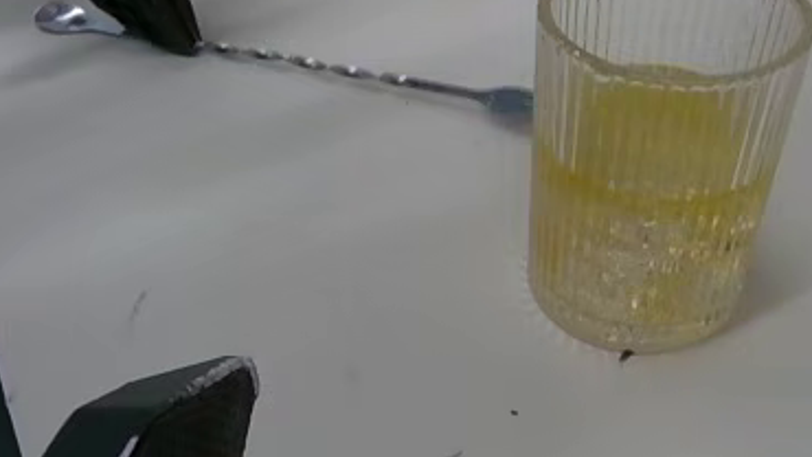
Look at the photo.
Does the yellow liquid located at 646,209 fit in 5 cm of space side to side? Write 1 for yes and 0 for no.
0
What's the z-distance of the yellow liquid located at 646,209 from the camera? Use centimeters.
23.0
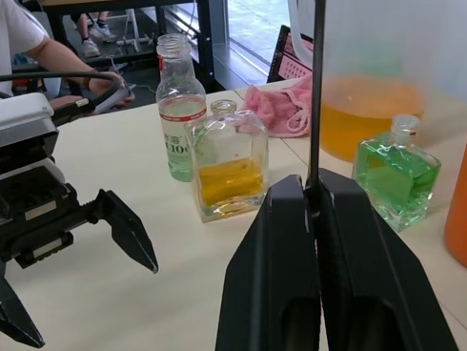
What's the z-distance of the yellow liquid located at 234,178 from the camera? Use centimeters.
45.1
